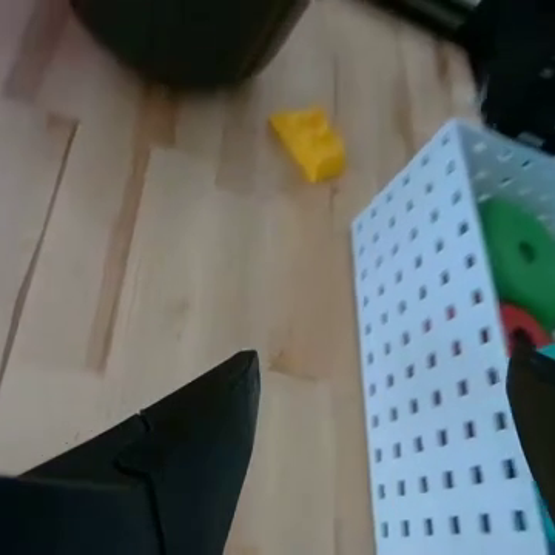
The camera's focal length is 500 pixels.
Distance from the white perforated tray seen at (x=450, y=477) to the yellow block seen at (x=313, y=144) (mm)?
248
Planning a pinch grasp on the yellow block: how wide is it (mm)?
37
how long the yellow block is (mm)?
58
Does the yellow block or the white perforated tray sit farther from the camera?
yellow block
